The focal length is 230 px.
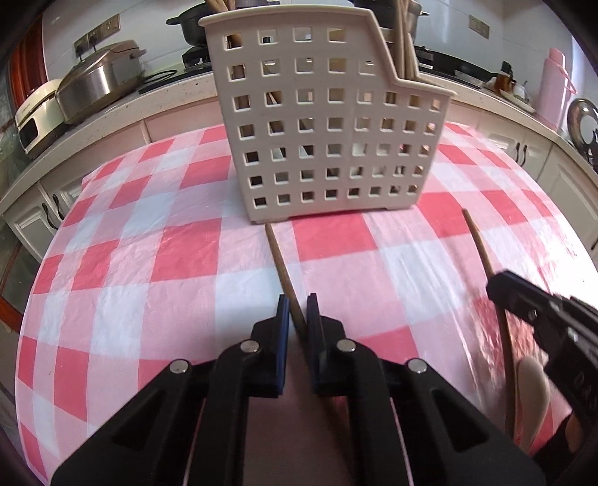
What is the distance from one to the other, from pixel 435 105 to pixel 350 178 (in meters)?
0.08

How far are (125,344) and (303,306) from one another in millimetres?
127

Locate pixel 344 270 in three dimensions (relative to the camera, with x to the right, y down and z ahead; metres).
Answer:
(0.030, 0.016, 0.148)

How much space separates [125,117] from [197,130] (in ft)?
0.46

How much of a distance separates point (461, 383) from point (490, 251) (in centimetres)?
12.1

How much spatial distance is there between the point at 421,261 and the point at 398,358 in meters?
0.07

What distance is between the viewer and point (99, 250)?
170 millimetres

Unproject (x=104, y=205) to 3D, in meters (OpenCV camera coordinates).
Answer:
(-0.255, -0.054, 0.222)

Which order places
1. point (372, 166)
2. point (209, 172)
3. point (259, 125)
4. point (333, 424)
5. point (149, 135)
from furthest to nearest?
point (149, 135)
point (209, 172)
point (372, 166)
point (259, 125)
point (333, 424)

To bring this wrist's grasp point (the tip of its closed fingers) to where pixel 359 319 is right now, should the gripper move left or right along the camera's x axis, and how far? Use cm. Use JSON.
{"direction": "right", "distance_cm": 3.6}

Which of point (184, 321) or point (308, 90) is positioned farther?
point (184, 321)

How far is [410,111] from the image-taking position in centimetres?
11.2

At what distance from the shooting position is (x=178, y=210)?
0.645 feet

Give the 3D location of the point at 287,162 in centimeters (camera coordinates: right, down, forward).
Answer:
(-0.7, -5.2, 13.7)

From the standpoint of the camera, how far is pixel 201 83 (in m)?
0.26

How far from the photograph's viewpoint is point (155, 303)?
135 millimetres

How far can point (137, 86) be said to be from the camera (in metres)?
0.48

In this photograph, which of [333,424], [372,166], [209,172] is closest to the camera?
[333,424]

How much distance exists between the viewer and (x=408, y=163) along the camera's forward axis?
0.472 feet

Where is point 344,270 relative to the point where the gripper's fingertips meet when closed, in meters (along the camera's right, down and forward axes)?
(0.031, -0.019, 0.017)

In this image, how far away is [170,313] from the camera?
13.1 centimetres

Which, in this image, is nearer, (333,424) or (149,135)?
(333,424)

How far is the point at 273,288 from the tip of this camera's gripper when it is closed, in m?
0.02

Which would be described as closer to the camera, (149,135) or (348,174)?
(348,174)

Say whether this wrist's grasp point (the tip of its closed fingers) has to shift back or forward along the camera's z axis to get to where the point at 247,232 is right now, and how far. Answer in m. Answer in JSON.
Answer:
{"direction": "forward", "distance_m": 0.043}

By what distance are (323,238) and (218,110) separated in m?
0.30

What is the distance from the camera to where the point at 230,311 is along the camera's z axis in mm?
132
